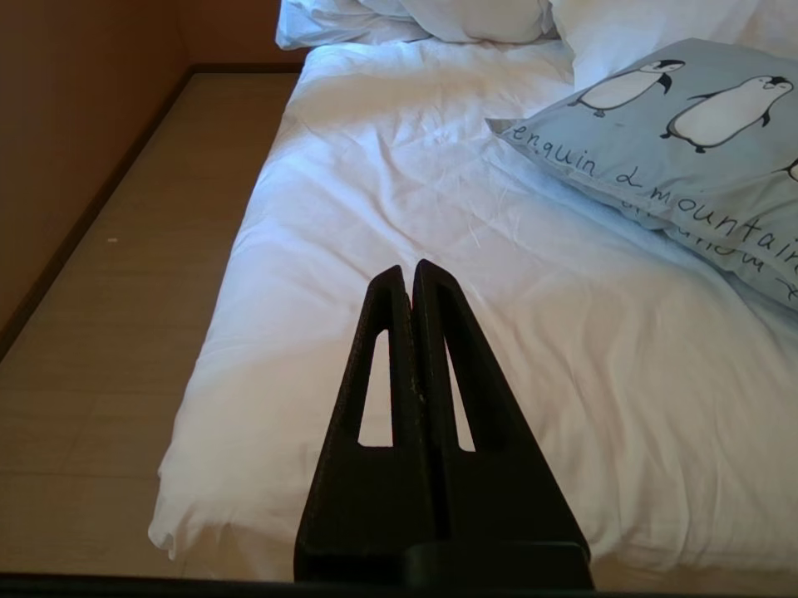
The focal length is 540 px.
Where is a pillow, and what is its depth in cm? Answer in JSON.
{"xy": [726, 166], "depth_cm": 51.6}
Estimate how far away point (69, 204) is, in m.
1.569
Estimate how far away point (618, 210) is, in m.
0.629
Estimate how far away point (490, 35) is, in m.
1.041
